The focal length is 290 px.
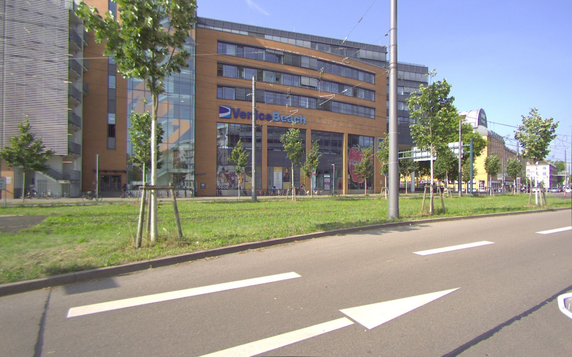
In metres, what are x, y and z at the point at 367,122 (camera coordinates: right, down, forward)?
(14.69, -10.48, 54.58)

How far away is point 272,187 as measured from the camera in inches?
1759

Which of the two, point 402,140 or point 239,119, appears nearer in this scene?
point 239,119

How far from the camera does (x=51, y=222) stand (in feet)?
33.9

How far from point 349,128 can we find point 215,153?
24.1m

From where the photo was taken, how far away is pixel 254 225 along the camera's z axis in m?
8.92

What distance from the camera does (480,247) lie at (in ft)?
21.2

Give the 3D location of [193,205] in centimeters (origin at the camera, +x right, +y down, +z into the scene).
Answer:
(-575, 145, 1776)

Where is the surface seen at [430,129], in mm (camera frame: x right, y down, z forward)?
(6737, -2328, 13839)

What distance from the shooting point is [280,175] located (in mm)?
46495

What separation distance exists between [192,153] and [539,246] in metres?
36.9

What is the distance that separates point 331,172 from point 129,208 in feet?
132

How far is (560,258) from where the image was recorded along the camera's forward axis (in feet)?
18.6

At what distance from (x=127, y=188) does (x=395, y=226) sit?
3564cm

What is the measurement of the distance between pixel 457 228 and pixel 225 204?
1361 cm

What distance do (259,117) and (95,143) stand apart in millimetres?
22276

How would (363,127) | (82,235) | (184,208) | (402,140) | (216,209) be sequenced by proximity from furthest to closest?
(402,140) → (363,127) → (184,208) → (216,209) → (82,235)

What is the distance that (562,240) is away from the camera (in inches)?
288

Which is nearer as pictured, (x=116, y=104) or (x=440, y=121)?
(x=440, y=121)

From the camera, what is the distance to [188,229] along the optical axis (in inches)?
323

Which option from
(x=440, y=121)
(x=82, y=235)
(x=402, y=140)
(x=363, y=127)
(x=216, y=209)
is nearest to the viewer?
(x=82, y=235)

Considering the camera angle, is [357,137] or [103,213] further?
[357,137]

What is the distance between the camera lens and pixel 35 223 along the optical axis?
9830 millimetres
